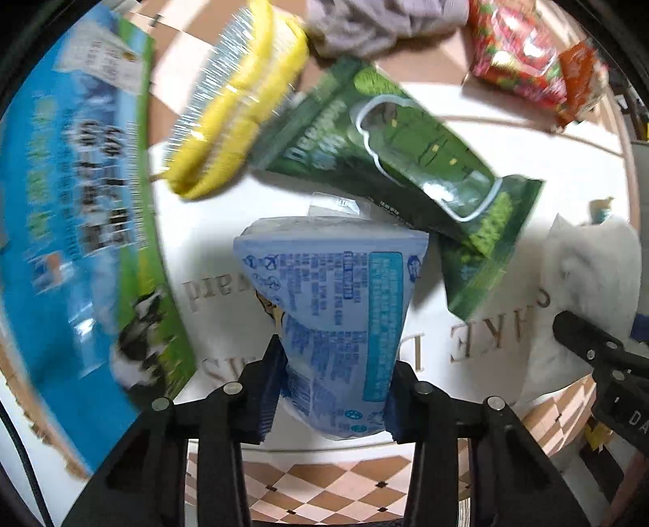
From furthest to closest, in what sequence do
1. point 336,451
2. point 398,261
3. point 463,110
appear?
point 336,451 > point 463,110 > point 398,261

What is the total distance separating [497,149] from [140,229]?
182mm

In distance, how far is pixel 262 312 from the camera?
0.117m

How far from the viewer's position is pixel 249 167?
102 mm

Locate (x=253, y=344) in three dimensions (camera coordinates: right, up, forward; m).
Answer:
(-0.037, -0.042, 0.121)

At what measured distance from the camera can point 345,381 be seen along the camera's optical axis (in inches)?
3.10

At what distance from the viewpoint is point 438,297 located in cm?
10.9

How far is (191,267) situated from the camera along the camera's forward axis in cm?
11.3

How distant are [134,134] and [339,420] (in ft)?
0.564

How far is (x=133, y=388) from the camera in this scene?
0.267ft

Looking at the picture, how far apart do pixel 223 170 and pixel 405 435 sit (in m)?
0.120

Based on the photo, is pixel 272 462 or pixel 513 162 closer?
pixel 513 162

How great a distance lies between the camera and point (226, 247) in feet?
0.362

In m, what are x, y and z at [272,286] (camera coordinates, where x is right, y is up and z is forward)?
(-0.015, -0.007, 0.072)

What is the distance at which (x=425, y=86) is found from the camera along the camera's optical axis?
3.44 inches

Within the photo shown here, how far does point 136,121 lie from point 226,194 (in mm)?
75

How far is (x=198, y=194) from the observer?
0.103 m

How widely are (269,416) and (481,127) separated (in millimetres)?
152

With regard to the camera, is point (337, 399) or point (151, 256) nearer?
point (337, 399)

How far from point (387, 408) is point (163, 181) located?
0.145 meters

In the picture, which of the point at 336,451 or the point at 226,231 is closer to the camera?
the point at 226,231

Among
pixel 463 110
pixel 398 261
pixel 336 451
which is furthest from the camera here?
pixel 336 451

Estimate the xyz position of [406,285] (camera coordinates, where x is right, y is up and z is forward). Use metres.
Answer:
(0.023, -0.006, 0.067)
